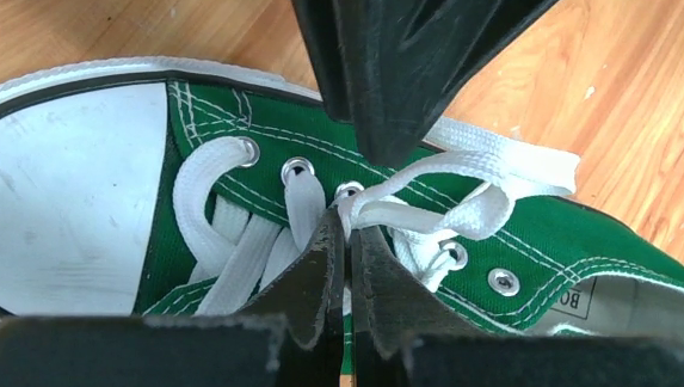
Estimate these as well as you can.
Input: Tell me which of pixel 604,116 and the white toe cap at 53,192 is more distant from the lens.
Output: My answer is pixel 604,116.
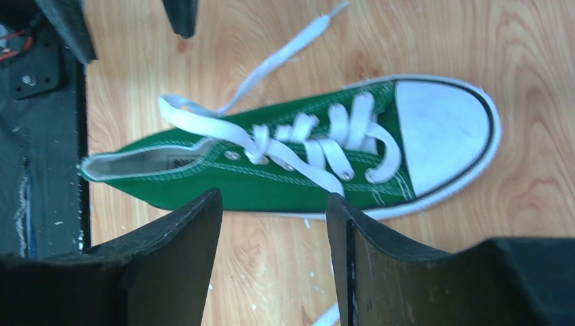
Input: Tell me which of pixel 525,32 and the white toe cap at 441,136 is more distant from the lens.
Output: My answer is pixel 525,32.
